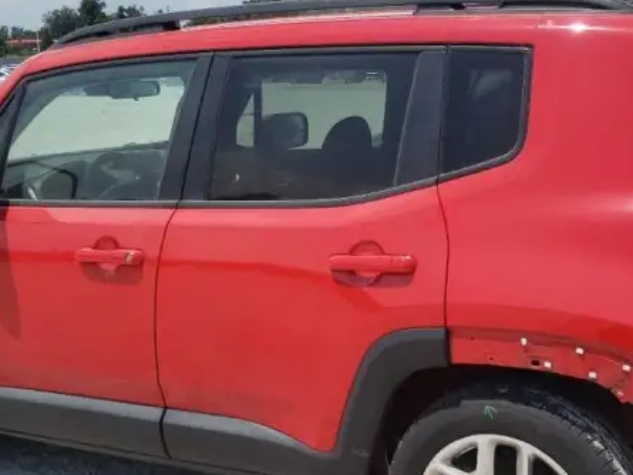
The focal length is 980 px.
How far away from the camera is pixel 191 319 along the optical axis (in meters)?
3.32

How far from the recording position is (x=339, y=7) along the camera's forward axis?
337cm

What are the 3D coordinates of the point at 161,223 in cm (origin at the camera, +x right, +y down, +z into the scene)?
(-53, -5, 341)

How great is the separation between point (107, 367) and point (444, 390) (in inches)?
49.5

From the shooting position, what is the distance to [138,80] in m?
3.67

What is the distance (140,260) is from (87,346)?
0.42m

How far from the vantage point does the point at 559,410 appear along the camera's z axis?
109 inches

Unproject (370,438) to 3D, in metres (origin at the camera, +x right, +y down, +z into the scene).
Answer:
(0.17, 0.63, 3.06)

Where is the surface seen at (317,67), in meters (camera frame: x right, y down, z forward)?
(0.01, -0.56, 3.24)

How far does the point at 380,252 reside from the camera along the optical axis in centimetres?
295

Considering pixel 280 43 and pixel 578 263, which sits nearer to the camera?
pixel 578 263

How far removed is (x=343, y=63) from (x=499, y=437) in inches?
50.5

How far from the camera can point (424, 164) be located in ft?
9.75

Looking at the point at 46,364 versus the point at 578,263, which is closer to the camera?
the point at 578,263

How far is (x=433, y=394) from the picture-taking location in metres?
3.08

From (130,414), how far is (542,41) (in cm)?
192

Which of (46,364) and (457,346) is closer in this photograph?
(457,346)

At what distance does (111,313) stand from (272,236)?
0.73 m

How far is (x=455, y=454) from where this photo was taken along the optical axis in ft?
9.58

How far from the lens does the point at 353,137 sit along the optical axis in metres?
3.16

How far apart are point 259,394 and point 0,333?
1151 millimetres
